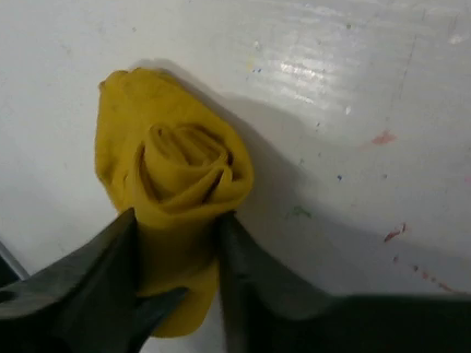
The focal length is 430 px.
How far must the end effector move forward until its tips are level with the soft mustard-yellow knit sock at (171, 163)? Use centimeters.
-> 0.6 centimeters
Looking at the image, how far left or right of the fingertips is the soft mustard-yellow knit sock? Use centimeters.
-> left 0.2 centimeters
